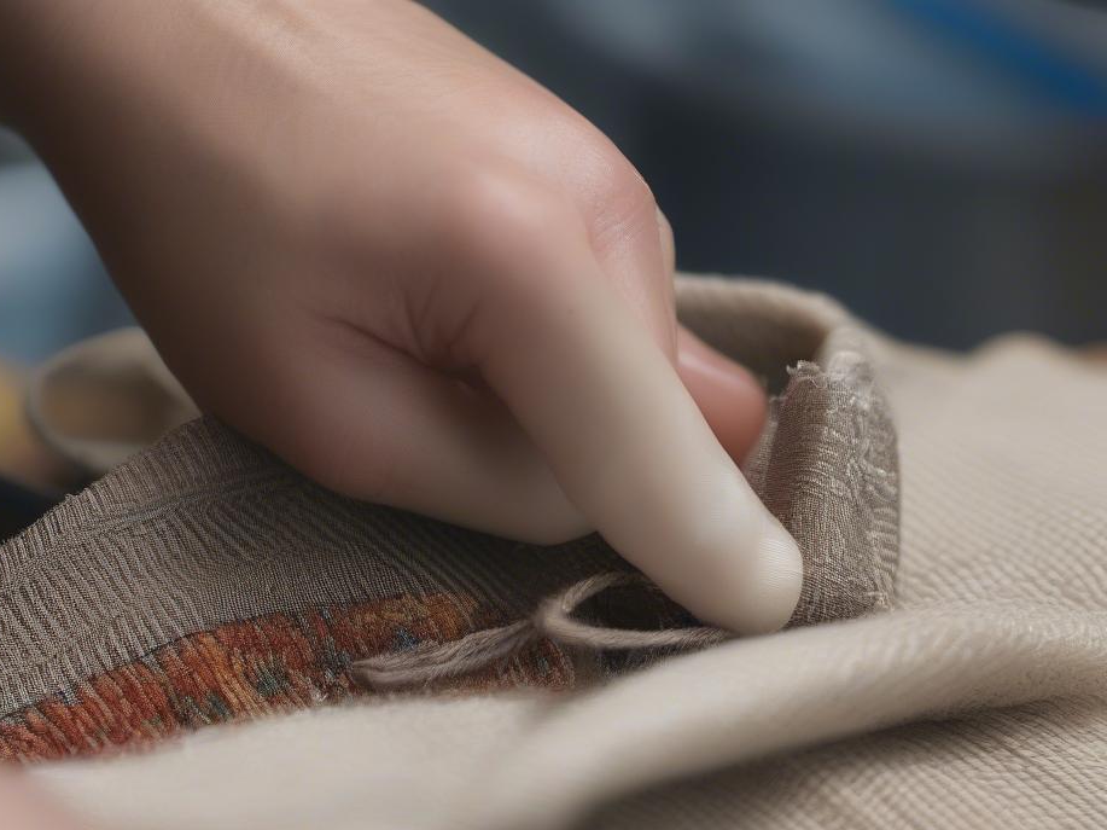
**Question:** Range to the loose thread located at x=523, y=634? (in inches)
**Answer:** About 15.8 in.

